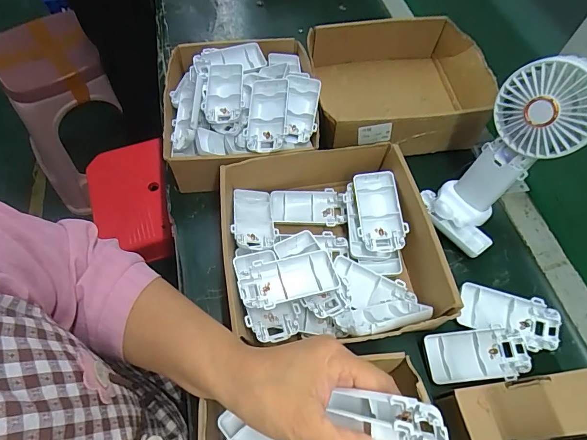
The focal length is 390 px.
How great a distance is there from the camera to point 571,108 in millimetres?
360

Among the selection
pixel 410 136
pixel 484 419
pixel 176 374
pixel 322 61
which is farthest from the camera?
pixel 322 61

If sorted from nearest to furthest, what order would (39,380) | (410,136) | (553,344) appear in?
(39,380), (553,344), (410,136)

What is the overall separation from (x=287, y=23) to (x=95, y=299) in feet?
1.800

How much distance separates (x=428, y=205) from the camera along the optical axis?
0.487 metres

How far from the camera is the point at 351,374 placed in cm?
25.8

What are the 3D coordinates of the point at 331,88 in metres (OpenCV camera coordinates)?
(0.054, -0.195, 0.579)

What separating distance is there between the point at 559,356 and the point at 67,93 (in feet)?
3.816

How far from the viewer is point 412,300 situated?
0.413 m

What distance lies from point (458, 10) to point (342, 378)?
1309mm

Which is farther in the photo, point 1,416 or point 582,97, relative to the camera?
point 582,97

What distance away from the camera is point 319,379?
256mm

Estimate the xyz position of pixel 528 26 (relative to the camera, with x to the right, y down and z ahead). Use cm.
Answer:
(69.4, -57.8, 121.8)

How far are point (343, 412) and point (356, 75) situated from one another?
0.497 m

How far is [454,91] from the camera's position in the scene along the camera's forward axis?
0.576 metres

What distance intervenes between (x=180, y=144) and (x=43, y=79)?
0.859m

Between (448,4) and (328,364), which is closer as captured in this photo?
(328,364)

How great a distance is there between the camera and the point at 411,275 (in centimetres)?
44.2

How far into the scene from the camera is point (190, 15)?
2.378 ft

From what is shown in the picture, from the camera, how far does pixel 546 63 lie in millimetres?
361

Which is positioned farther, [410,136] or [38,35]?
[38,35]

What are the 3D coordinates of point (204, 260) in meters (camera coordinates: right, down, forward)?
(-0.104, 0.048, 0.441)

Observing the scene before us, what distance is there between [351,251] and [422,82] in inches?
12.30
